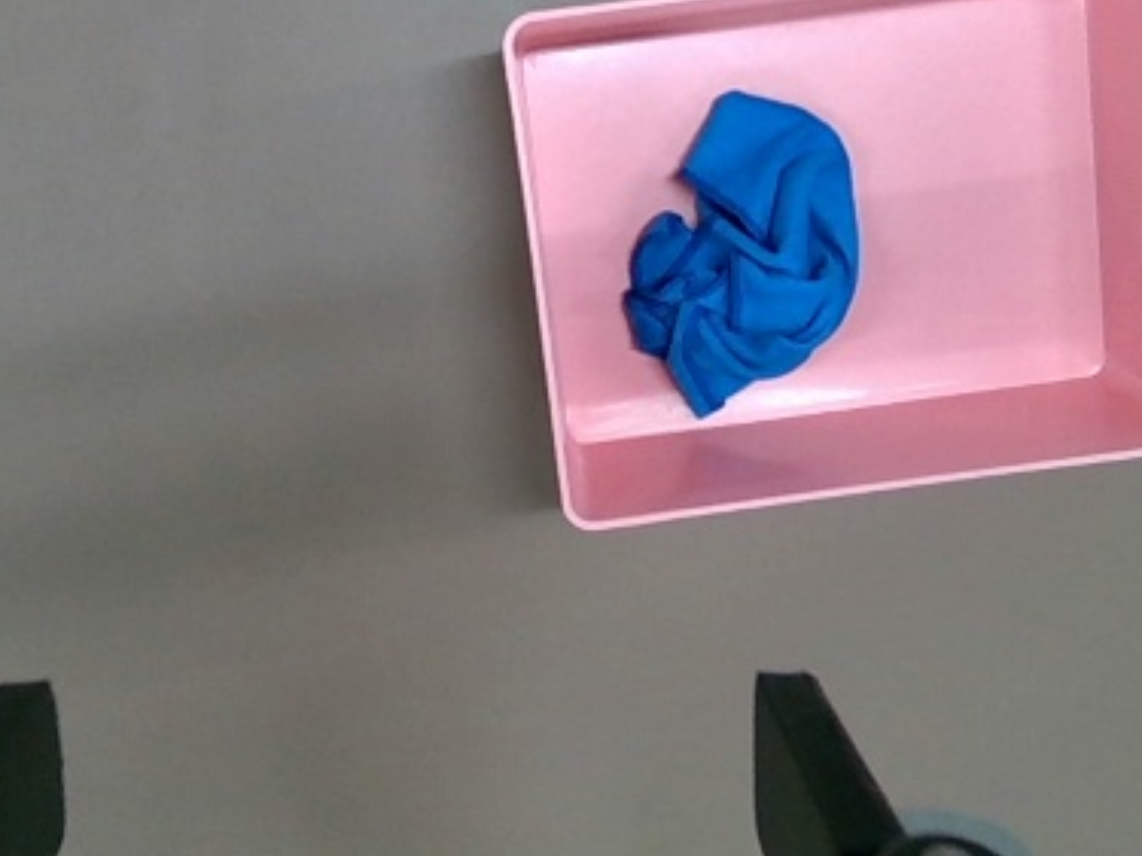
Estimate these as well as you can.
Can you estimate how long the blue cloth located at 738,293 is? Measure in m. ~0.156 m
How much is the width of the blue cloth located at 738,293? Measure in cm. ~10.6 cm
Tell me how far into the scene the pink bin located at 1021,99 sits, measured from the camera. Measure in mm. ~622 mm
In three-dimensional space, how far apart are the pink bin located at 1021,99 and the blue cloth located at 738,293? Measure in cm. ~18.9 cm
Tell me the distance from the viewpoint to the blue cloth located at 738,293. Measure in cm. ~59.8 cm
